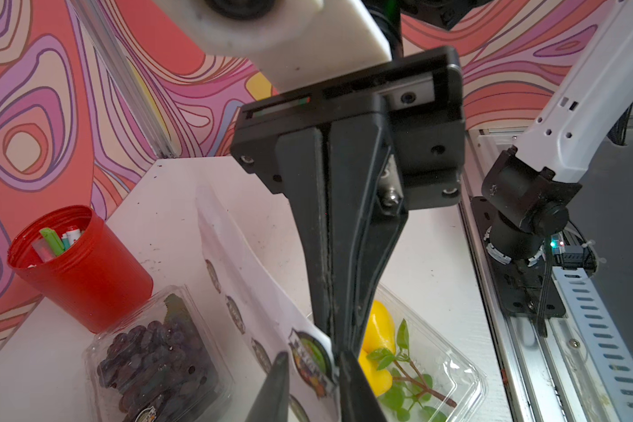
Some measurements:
<question>am i left of the dark grape box at column 160, row 381</question>
<answer>No.</answer>
<question>how much do we shift the wrist sideways to center the fingers on the red pen cup</question>
<answer>Left: 29.7 cm.</answer>
<question>Find how much the dark grape box at column 160, row 381 is above or below the end effector axis, per the wrist camera.</question>
<answer>Down: 21.7 cm.</answer>
